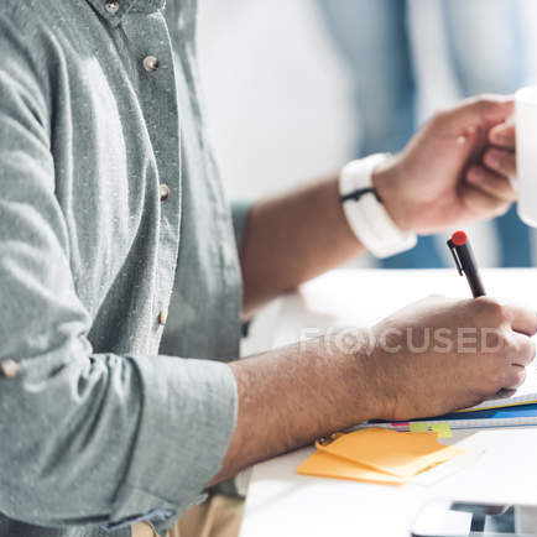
The orange sticky note located at (x=378, y=455) appears at a camera distance of 0.890 m.
